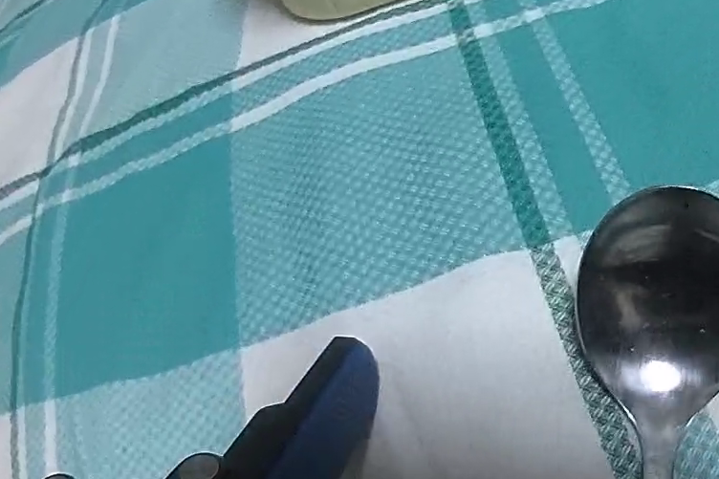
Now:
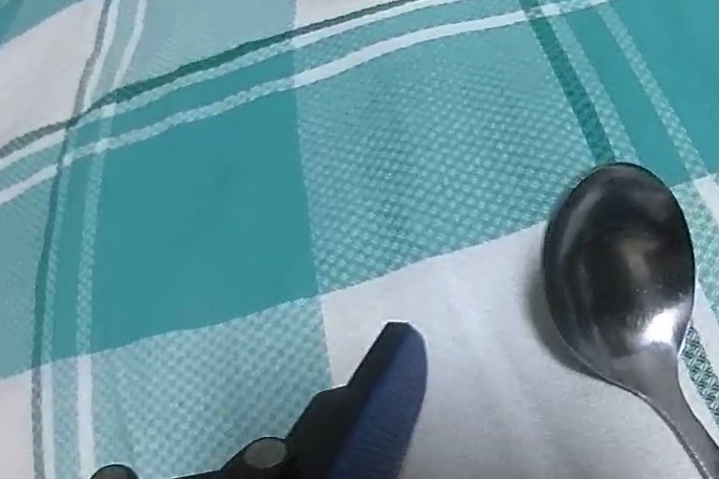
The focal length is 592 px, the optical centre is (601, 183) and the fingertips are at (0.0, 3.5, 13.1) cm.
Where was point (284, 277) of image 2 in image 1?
[212, 329]
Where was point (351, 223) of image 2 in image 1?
[270, 274]
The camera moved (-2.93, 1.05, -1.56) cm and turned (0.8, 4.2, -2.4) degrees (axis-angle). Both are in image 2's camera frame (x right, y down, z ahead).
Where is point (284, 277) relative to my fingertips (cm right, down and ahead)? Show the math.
Same point in image 1: (212, 329)
Lens distortion: too large to triangulate
Depth ≈ 12.5 cm
Right of the camera ≈ -7.5 cm
Down from the camera ≈ 2.2 cm
Offset = (right, down, depth) − fingertips = (-7.5, 2.2, 12.5) − (0.0, 3.5, 13.1) = (-7.5, -1.3, -0.6) cm
Would closing now pinch that exact spot? no
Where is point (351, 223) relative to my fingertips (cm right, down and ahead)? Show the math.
Same point in image 1: (270, 274)
Lens distortion: too large to triangulate
Depth ≈ 13.5 cm
Right of the camera ≈ -6.1 cm
Down from the camera ≈ 1.0 cm
Offset = (right, down, depth) − fingertips = (-6.1, 1.0, 13.5) − (0.0, 3.5, 13.1) = (-6.1, -2.5, 0.4) cm
Would closing now pinch that exact spot? no
